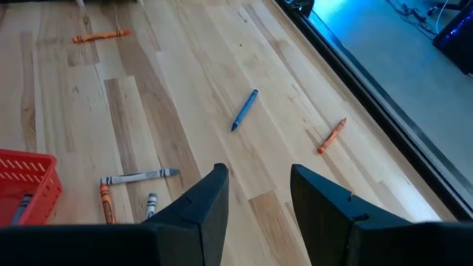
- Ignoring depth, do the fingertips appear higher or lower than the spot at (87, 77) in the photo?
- The fingertips are lower in the photo.
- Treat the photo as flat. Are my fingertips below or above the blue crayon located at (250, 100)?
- In the photo, the fingertips are below the blue crayon located at (250, 100).
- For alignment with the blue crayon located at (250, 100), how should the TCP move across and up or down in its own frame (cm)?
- The alignment correction needed for the blue crayon located at (250, 100) in the end effector's frame is 0.3 cm right and 3.2 cm down.
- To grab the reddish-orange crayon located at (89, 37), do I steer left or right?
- Going by the photo, left.
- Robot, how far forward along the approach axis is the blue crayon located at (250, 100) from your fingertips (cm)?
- The blue crayon located at (250, 100) is 28.9 cm ahead.
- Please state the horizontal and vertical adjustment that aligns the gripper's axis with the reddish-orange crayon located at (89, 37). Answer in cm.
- The sideways and vertical offset from the gripper's axis to the reddish-orange crayon located at (89, 37) is 26.9 cm left and 6.7 cm up.
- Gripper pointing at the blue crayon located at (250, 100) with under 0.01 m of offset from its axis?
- no
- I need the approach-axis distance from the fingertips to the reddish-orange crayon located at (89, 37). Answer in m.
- I'd say 0.338 m.
